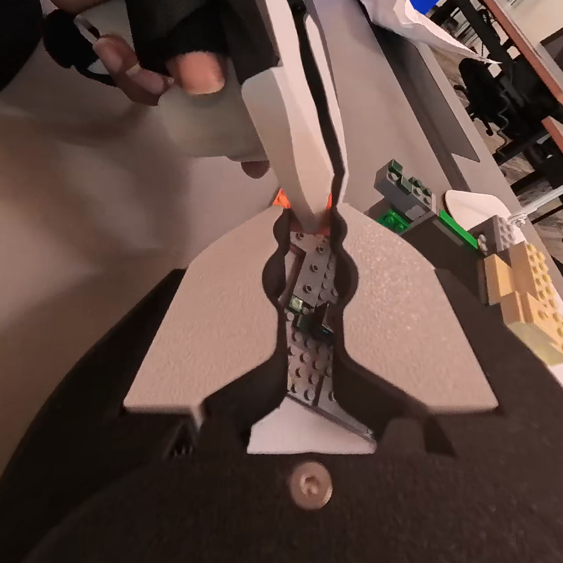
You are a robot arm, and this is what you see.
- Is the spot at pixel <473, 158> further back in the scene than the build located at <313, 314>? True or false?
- True.
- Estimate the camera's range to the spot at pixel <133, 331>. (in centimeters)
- 8.2 cm.
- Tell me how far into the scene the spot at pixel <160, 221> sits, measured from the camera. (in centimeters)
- 18.5 cm.
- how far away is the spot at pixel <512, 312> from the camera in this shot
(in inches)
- 5.8 in.
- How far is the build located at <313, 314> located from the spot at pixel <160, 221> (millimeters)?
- 96 mm.
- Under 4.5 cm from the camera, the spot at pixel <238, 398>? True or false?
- False.
